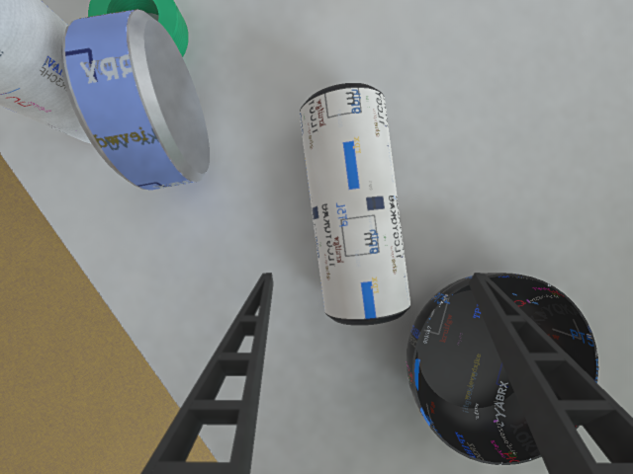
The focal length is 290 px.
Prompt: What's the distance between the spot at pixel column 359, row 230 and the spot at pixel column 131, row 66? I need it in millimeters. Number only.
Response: 125

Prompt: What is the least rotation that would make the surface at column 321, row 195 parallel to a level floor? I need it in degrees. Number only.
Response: 52

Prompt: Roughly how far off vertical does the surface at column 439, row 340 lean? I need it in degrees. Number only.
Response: 90

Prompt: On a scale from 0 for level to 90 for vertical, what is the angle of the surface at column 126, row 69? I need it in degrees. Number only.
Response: 4

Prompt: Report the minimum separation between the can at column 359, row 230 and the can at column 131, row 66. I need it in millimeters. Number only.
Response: 62

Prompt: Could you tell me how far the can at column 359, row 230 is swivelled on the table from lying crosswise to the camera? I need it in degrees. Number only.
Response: 83

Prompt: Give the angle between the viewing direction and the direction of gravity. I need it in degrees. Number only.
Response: 3

